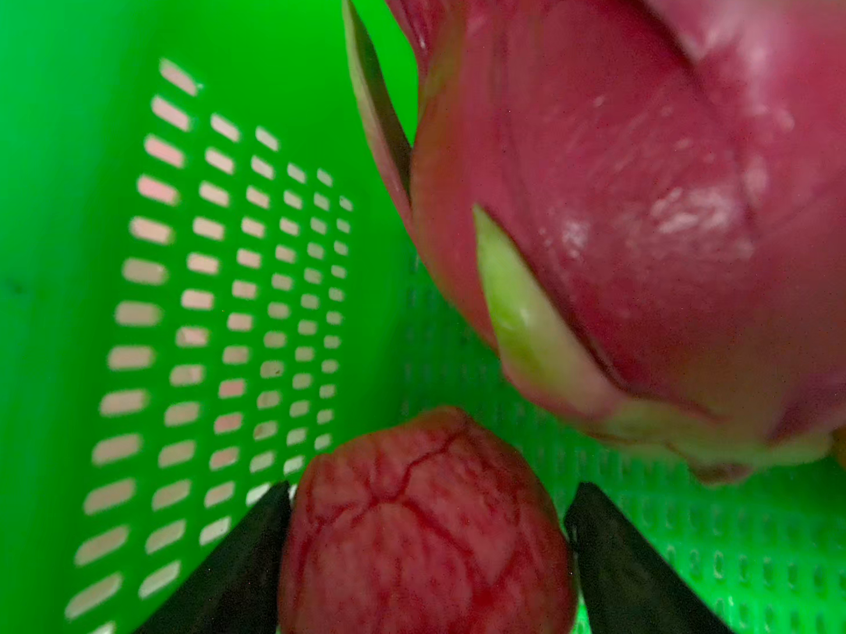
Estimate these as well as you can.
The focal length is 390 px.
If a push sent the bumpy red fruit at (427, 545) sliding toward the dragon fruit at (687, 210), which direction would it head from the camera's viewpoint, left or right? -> right
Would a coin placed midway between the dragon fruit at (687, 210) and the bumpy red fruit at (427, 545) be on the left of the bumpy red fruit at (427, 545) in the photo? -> no
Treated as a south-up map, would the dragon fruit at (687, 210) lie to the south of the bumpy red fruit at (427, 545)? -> yes
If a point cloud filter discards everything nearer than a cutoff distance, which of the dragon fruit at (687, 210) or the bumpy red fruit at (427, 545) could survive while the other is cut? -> the bumpy red fruit
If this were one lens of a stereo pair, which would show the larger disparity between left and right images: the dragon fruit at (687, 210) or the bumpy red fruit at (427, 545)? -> the dragon fruit
